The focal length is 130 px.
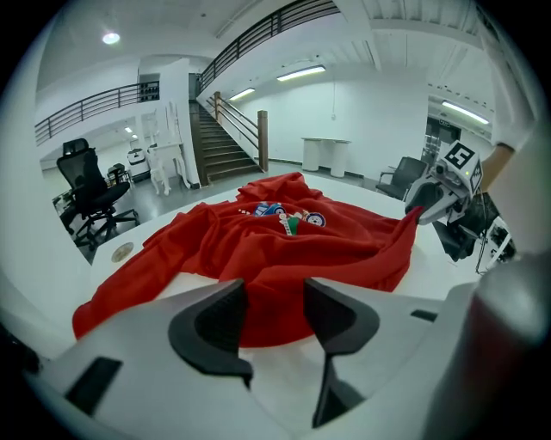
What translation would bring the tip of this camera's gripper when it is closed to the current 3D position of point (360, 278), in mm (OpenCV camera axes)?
(90, 16, 13)

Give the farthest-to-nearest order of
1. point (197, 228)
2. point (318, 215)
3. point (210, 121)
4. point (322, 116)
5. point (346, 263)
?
point (210, 121), point (322, 116), point (318, 215), point (197, 228), point (346, 263)

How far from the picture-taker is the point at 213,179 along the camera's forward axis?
215.9 centimetres

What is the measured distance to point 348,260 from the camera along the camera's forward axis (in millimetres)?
158

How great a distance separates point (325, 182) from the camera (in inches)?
19.89

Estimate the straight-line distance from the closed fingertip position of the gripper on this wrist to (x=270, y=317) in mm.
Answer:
47

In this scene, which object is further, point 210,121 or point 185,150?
point 210,121

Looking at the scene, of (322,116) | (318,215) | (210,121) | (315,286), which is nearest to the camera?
(315,286)

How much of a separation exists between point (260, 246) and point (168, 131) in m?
3.922

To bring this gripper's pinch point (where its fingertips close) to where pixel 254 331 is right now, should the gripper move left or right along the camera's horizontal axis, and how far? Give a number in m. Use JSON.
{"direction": "left", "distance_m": 0.027}

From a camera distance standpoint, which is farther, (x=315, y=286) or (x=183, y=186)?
(x=183, y=186)

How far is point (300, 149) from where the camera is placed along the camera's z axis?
3343 millimetres

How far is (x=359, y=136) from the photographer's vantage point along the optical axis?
222.2 cm

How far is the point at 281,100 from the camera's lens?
9.738 feet

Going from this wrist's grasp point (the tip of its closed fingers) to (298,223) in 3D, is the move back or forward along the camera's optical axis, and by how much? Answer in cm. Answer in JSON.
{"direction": "forward", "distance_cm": 10.4}

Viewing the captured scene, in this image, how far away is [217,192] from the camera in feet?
5.751

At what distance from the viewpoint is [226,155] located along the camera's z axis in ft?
8.549

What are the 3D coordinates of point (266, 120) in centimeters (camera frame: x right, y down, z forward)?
(-14.8, -198.0, 227.8)

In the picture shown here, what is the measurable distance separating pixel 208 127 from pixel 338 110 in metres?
3.324

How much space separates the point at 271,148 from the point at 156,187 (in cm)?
345.9

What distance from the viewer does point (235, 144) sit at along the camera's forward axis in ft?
9.696

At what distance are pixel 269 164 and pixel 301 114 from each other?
5.343 feet

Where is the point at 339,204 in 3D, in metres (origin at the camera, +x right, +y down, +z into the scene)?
(0.159, -0.031, 0.294)

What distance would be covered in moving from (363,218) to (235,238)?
0.819 feet

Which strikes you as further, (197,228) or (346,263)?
(197,228)

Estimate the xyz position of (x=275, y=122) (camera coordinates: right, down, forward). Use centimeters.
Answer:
(6.6, -290.8, 342.9)

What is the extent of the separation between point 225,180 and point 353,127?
2.913 meters
